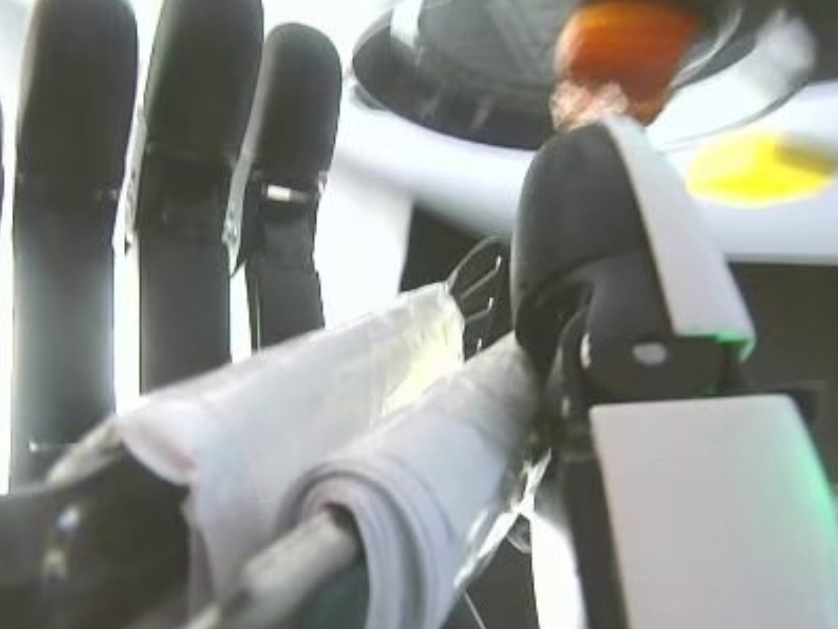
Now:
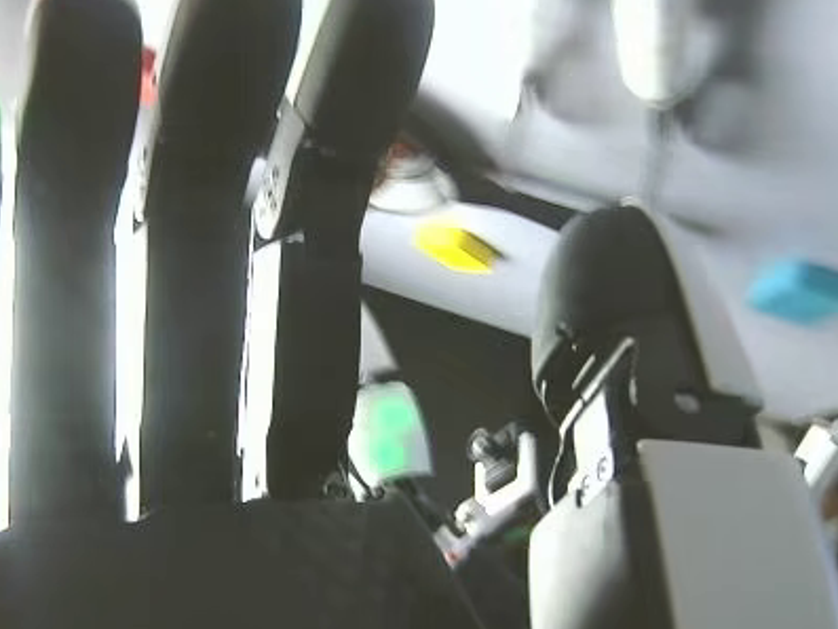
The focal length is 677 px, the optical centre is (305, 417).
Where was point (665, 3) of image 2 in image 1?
out of view
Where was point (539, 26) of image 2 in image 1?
out of view
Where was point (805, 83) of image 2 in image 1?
out of view
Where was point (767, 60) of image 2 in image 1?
out of view
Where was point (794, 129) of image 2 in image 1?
out of view
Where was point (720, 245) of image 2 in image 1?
out of view
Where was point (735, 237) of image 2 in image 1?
out of view
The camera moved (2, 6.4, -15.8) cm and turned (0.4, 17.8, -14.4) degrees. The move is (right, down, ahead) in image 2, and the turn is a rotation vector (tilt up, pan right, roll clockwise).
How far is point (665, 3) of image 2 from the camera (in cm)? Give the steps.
Same point in image 1: out of view, so can't triangulate
Depth ≈ 21.8 cm
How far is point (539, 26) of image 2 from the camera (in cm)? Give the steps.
Same point in image 1: out of view, so can't triangulate
Depth ≈ 26.0 cm
